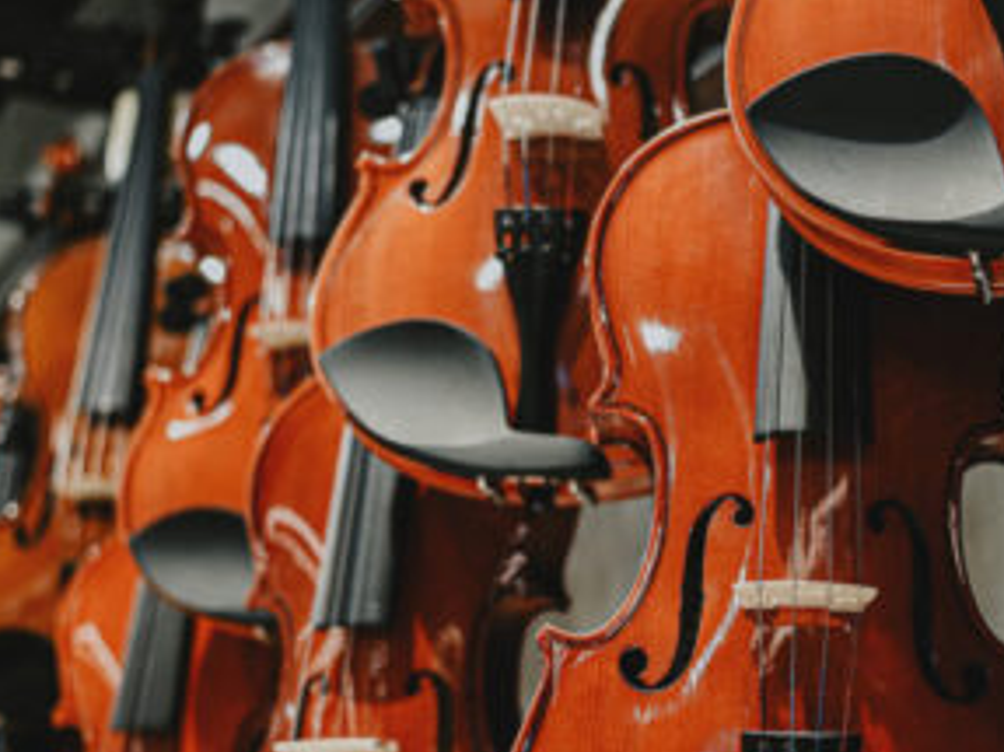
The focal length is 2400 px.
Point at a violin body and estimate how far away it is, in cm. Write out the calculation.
Pixel: (236, 260)
Endpoints: (183, 508), (267, 43)
Size in pixels = √((267 - 183)² + (508 - 43)²) = 473 px
Actual size ≈ 24.7 cm
Depth = focal length · actual size / size in pixels = 2400 · 24.7 / 473 = 125.3 cm
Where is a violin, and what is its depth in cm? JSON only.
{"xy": [75, 382], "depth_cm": 148.3}
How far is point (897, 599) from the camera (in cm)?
81.5
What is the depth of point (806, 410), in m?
0.838
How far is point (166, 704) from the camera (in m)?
1.199
